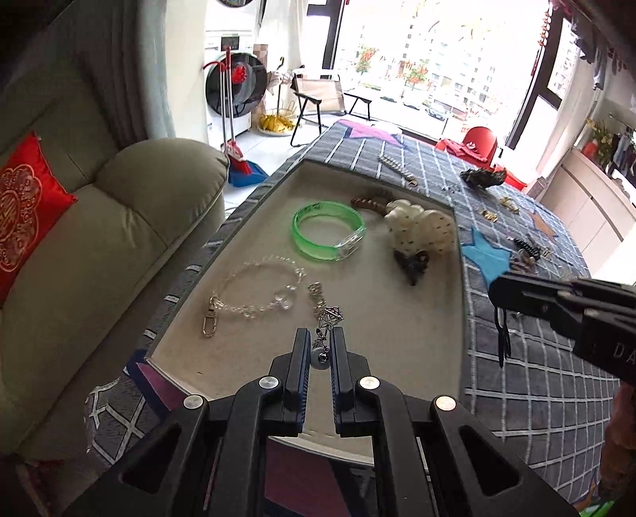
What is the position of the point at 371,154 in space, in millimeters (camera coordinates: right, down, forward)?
(97, -224, 421)

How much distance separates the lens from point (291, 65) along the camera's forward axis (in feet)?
4.668

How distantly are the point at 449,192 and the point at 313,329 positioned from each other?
355mm

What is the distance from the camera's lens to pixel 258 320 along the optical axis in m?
0.188

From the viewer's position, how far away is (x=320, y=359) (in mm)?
119

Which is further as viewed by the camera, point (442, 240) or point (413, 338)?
point (442, 240)

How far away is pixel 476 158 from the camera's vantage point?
134.2 cm

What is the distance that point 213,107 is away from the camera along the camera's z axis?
3.932ft

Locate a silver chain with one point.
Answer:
(324,318)

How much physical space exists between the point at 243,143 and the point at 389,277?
70.47 inches

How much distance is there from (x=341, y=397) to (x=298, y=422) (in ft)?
0.055

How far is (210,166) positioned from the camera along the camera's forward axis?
44.4 centimetres

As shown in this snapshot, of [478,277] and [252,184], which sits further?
[252,184]

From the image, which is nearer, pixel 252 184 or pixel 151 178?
pixel 151 178

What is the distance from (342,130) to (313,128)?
1.538m

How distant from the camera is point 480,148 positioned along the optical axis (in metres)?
1.402

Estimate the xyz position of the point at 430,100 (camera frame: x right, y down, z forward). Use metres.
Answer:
(0.935, -1.461, 1.552)

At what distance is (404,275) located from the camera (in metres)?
0.235
